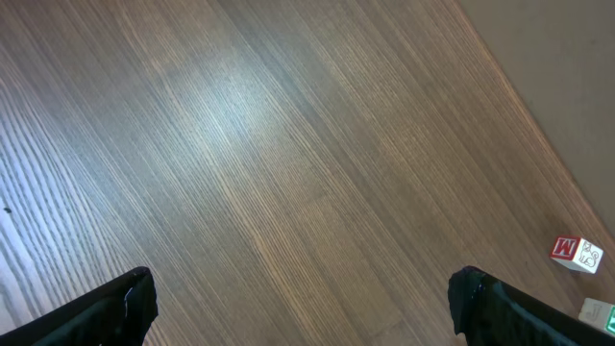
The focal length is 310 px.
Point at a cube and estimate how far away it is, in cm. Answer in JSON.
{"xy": [575, 253], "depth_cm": 35.0}
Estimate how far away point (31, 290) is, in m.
0.306
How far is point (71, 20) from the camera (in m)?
0.346
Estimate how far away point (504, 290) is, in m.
0.076
